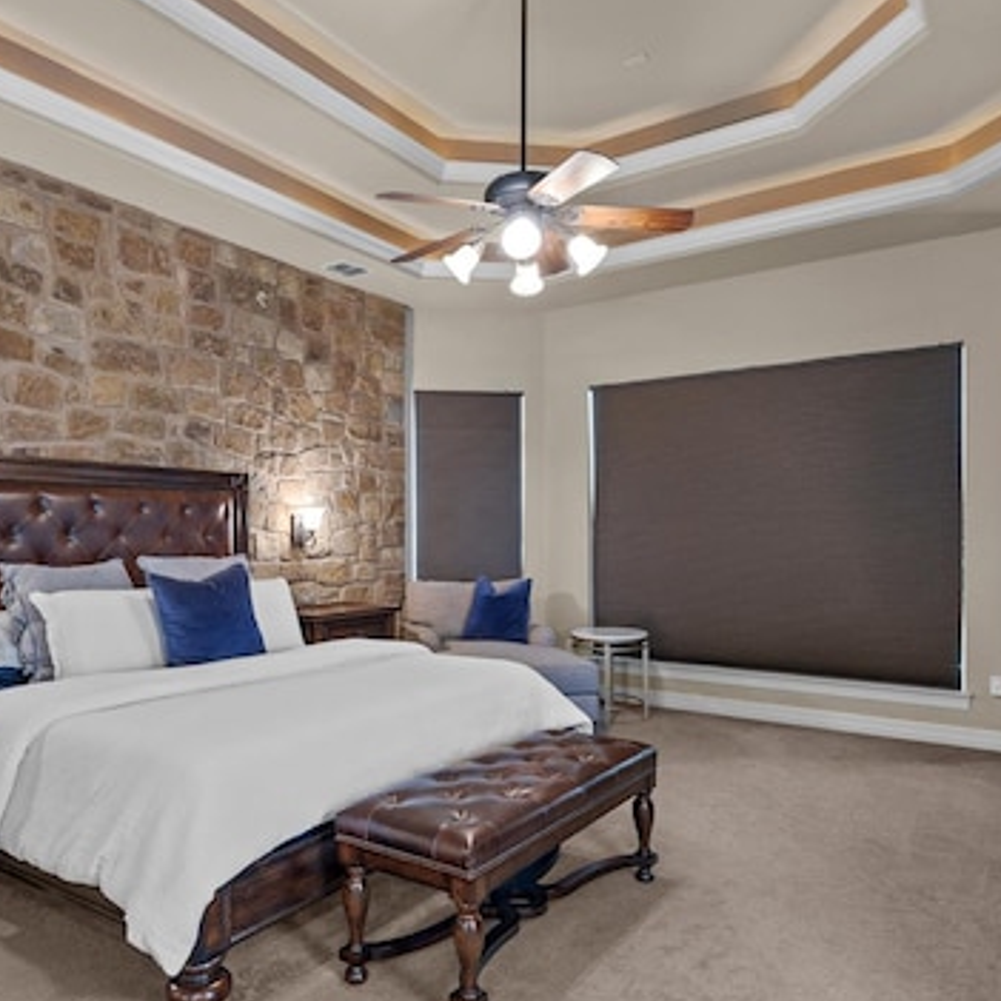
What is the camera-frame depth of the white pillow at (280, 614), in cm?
428.1
